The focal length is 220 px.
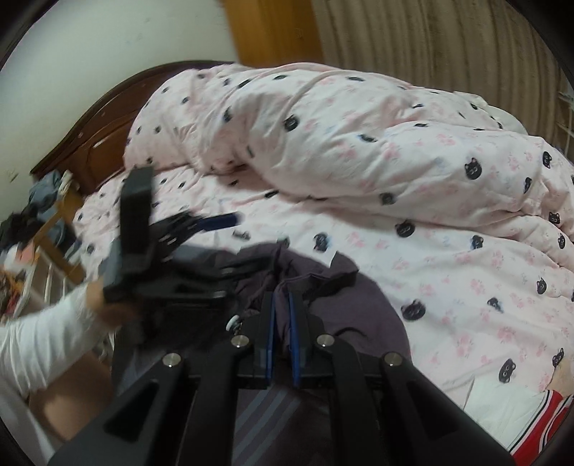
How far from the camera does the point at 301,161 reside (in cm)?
32.9

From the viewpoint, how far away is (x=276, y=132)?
339 mm

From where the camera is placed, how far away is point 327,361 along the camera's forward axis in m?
0.07

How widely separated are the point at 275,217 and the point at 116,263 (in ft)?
1.01

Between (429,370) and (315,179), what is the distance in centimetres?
31.1

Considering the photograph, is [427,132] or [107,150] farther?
[107,150]

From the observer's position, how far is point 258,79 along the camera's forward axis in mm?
340

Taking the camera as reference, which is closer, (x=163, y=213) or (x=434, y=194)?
(x=434, y=194)

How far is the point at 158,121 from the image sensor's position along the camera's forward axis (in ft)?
2.06

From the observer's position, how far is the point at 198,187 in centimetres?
59.6

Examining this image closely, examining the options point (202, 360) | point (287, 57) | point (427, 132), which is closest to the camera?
point (202, 360)

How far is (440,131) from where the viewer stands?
23.7cm

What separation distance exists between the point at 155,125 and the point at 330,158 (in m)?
0.71

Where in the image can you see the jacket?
(344, 315)

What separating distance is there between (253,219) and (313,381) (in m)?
0.38

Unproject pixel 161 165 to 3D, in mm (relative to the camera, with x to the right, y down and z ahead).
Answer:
(-481, -302, 756)

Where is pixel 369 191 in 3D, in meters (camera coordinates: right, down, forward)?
(0.125, -0.069, 0.291)

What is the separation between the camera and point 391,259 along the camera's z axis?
0.29 meters
